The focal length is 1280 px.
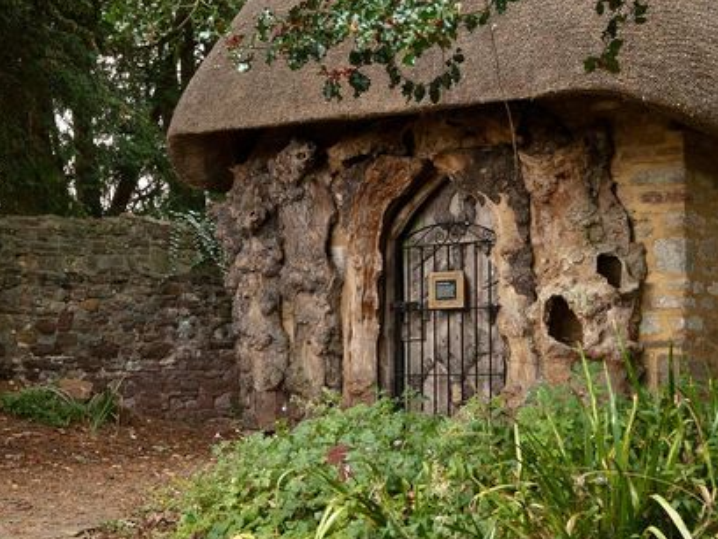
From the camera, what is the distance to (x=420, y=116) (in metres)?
10.3

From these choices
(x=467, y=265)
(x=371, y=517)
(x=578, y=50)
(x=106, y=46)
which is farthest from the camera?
(x=106, y=46)

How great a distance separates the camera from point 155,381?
12.4 metres

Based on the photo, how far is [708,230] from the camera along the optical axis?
381 inches

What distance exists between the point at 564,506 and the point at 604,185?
5054 mm

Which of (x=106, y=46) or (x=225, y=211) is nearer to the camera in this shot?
(x=225, y=211)

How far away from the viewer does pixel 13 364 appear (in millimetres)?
11835

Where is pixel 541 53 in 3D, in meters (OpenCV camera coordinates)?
(1.30, -1.55, 9.19)

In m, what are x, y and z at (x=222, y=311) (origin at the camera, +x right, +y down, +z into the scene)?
(-1.38, 0.42, 12.79)

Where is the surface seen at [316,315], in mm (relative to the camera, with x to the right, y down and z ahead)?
(-372, 390, 11096)

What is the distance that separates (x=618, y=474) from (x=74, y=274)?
823cm

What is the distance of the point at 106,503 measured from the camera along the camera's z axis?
7.77m

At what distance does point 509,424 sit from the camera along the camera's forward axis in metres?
6.15

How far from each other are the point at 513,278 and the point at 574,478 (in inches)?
197

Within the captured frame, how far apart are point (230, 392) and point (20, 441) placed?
3101mm

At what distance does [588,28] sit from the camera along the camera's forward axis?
30.0ft

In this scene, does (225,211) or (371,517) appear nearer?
(371,517)

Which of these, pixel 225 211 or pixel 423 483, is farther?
pixel 225 211

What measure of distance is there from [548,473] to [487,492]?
0.84 feet

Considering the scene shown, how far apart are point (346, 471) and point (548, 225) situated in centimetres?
450

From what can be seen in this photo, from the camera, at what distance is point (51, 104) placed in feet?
46.0

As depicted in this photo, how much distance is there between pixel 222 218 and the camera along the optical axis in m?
11.8

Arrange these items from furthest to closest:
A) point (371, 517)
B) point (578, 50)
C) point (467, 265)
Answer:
point (467, 265), point (578, 50), point (371, 517)
